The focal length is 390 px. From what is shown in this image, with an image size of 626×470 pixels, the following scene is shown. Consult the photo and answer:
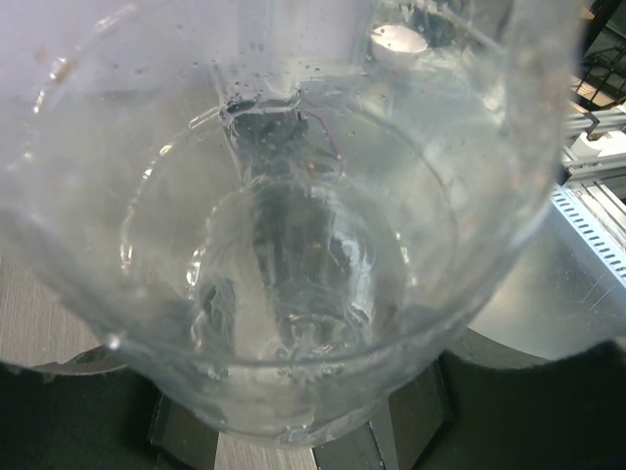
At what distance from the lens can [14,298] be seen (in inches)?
16.08

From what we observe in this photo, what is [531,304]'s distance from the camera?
1.562 feet

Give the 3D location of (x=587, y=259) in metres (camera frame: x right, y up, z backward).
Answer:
(0.381, -0.032, -0.530)

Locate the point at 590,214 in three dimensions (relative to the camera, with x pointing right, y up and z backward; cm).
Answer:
(42.2, 3.4, -57.9)

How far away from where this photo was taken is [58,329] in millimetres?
394

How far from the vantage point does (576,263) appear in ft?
1.721

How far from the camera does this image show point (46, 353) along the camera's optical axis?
0.378m

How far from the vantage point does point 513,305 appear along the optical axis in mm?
471

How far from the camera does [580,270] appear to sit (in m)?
0.518

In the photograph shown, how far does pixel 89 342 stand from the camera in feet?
1.280

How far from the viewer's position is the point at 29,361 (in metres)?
0.372

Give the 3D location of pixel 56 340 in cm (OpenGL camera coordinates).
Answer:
(-26.3, -10.5, -38.8)
